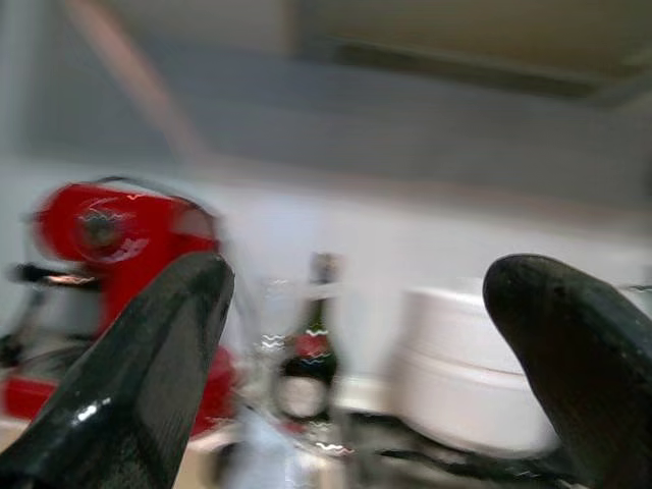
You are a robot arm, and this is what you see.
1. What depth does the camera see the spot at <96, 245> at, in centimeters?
48.0 centimeters
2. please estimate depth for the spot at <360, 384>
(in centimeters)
67.3 centimeters
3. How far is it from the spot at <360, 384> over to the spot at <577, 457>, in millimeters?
635 millimeters
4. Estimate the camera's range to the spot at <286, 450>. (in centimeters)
31.8 centimeters
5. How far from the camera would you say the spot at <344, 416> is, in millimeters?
590 millimeters
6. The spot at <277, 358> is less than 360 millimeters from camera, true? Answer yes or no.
no
